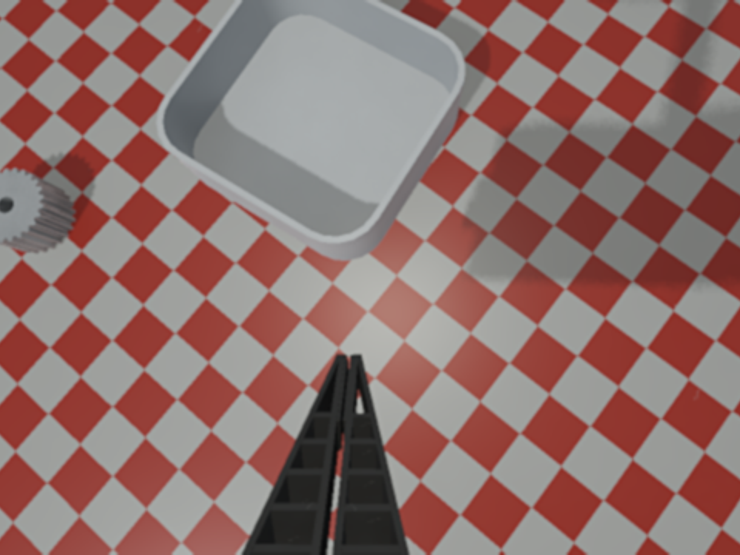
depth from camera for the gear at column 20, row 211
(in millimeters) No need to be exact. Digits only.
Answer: 235
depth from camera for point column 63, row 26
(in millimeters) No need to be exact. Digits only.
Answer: 279
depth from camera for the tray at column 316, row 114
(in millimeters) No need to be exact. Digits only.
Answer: 253
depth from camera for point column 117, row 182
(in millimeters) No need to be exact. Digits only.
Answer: 259
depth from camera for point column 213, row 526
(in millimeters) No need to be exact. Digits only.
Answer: 223
